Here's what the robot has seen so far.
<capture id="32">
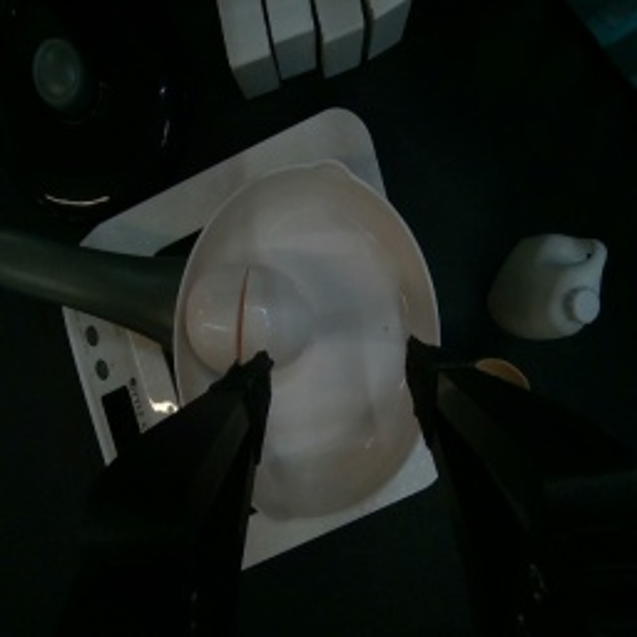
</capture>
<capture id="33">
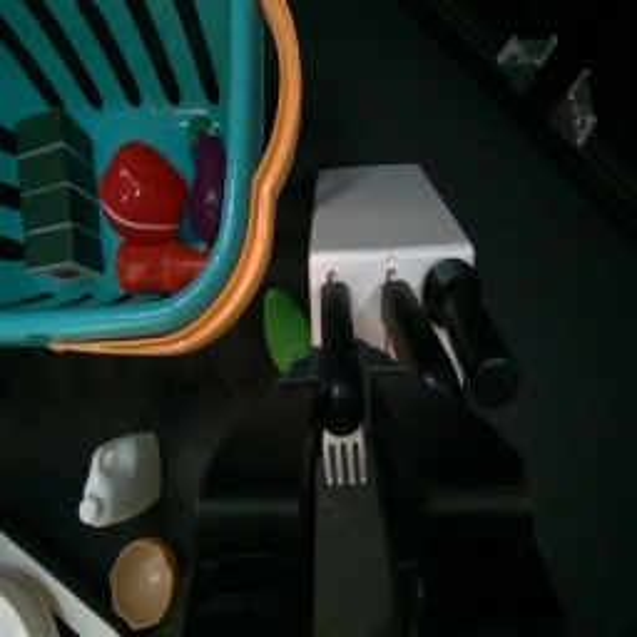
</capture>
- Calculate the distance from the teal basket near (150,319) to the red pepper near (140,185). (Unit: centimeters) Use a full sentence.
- The real-world distance between the teal basket near (150,319) and the red pepper near (140,185) is approximately 12.0 cm.
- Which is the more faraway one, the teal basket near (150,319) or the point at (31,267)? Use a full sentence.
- As for the teal basket near (150,319) and the point at (31,267), the farther away is the point at (31,267).
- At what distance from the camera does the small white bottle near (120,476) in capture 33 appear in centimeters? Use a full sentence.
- The picture puts the small white bottle near (120,476) in capture 33 at a depth of 24.4 cm.
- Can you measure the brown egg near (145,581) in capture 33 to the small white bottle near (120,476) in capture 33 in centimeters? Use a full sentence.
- The Euclidean distance from the brown egg near (145,581) in capture 33 to the small white bottle near (120,476) in capture 33 measures 6.1 cm.
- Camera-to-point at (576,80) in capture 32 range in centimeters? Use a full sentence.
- The point at (576,80) in capture 32 lies at roughly 22.5 cm from the camera.
